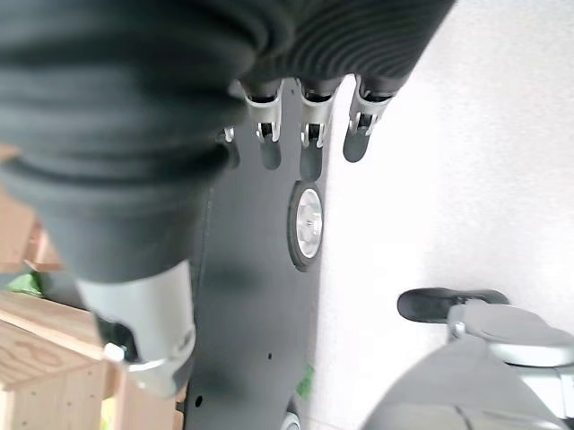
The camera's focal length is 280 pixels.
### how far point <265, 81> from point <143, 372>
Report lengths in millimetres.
87

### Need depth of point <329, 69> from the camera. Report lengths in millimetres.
78

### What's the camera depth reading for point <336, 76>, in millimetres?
81

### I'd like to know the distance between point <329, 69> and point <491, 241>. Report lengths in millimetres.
556

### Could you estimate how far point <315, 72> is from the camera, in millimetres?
78

